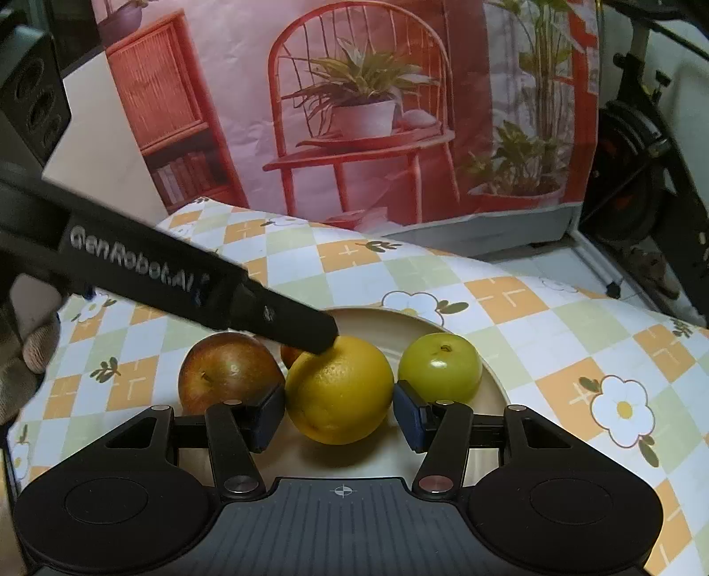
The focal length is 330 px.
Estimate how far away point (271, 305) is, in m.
0.119
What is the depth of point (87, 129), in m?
0.752
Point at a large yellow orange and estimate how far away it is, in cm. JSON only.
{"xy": [338, 392], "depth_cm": 13.3}
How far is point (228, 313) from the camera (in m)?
0.087
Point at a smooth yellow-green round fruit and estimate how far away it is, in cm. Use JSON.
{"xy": [442, 364], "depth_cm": 16.1}
